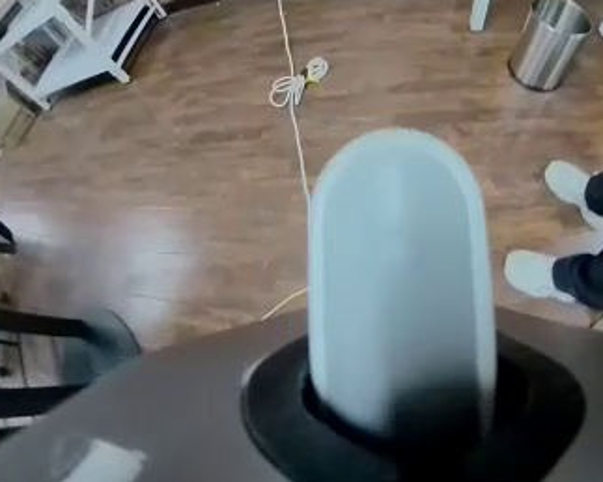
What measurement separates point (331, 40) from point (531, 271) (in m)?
1.193

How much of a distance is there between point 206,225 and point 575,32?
1.515 metres

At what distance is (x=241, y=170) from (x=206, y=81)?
558mm

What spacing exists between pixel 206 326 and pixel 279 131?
2.319 ft

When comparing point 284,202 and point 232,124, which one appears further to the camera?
point 232,124

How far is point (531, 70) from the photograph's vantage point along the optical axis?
2.101 feet

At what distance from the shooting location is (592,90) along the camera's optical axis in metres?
0.604

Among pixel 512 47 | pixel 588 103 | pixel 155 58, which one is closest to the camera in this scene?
pixel 588 103

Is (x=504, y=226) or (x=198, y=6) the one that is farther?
(x=198, y=6)

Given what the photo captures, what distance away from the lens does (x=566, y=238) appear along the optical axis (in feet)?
2.045

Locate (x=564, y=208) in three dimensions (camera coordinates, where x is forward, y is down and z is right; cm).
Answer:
(63.3, -4.9, 79.6)

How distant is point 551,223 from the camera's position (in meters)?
0.646

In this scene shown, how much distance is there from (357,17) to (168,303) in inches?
55.33

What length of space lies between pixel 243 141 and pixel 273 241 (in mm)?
413

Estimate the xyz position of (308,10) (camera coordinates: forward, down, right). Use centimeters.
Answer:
(113.8, -111.9, -4.3)

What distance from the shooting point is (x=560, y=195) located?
2.069 feet

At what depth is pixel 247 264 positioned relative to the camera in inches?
38.27

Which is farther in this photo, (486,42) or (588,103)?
(486,42)

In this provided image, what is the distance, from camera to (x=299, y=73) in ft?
3.448

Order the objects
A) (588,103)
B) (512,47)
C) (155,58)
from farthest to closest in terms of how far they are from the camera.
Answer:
(155,58) → (512,47) → (588,103)

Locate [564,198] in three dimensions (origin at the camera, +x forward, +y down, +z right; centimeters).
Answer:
(62.9, -7.9, 79.8)

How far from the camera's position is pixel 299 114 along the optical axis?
3.319 ft

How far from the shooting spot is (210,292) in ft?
3.292
